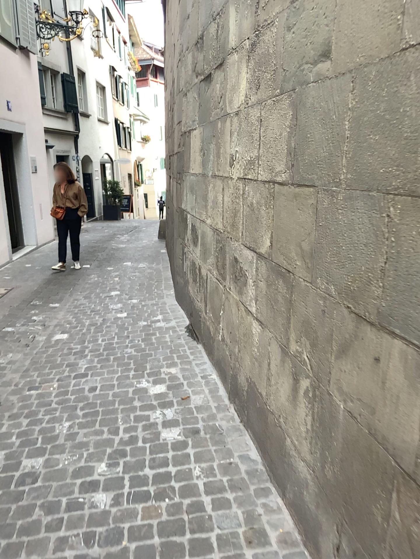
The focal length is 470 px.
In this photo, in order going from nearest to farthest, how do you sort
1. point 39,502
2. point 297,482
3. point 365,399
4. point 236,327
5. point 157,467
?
point 365,399 → point 297,482 → point 39,502 → point 157,467 → point 236,327

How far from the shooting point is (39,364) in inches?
141

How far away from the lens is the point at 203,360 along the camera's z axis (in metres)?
3.54

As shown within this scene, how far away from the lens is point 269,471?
2.20m

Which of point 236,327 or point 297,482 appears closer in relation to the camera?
point 297,482

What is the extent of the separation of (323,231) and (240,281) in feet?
3.48

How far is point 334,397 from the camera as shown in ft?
5.05

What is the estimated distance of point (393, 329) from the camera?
1.20 m

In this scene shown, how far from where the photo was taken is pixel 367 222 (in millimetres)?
1325

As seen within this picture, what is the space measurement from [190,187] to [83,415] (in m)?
2.08

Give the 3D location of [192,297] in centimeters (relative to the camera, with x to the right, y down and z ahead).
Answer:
(-15, 21, 410)

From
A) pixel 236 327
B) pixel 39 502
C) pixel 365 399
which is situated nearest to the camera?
pixel 365 399

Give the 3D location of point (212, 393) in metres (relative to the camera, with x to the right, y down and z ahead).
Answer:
(0.02, 0.78, 3.03)

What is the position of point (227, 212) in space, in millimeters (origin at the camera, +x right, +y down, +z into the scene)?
(113, -379, 2873)

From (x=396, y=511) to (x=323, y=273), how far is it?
2.43 ft

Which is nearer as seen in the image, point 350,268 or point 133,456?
point 350,268

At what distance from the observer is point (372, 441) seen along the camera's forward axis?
132cm

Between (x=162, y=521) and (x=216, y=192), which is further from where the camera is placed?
(x=216, y=192)

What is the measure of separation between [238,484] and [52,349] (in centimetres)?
227

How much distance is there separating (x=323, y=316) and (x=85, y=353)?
2.60 m

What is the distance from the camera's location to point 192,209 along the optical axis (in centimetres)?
395

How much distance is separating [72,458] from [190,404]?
2.57 feet

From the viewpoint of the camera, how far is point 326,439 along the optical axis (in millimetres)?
1614
